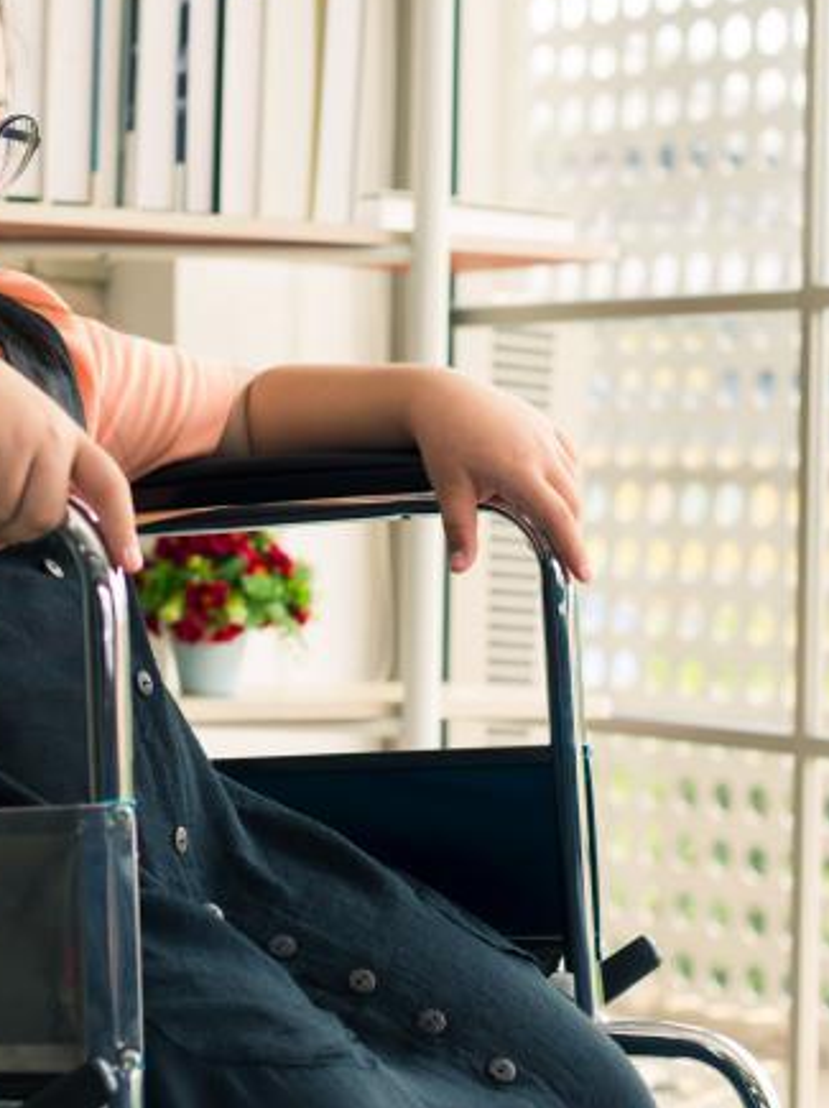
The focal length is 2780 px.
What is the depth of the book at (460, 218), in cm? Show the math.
Endpoints: (360, 206), (579, 238)
True size ≈ 21.7 cm
Apparent size = √((579 − 360)² + (238 − 206)²) = 221 px
Distance = focal length × true size ÷ apparent size = 2780 × 21.7 ÷ 221 = 273.0 cm
